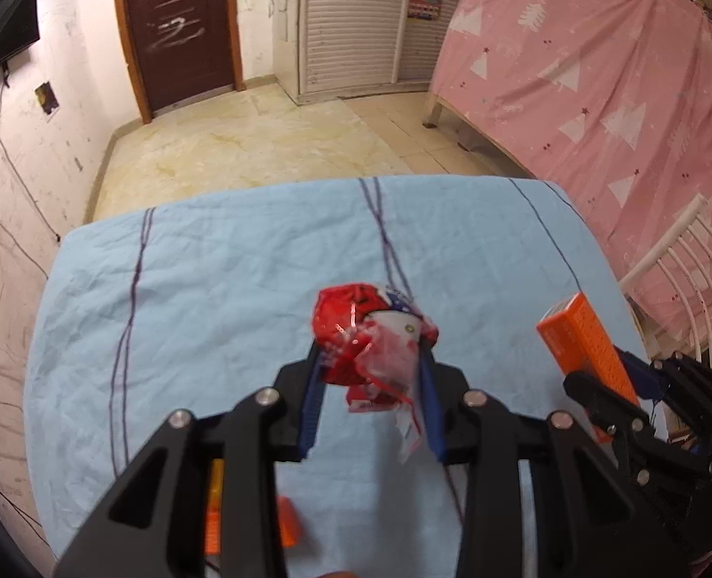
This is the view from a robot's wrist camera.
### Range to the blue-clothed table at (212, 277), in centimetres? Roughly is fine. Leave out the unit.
19

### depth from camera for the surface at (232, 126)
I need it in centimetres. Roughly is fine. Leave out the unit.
158

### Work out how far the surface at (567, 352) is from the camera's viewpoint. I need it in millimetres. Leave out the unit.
118

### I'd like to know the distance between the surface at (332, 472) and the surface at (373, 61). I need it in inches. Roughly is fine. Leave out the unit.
89

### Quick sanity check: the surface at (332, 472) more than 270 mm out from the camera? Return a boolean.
false

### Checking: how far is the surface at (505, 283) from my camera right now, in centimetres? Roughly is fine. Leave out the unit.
21

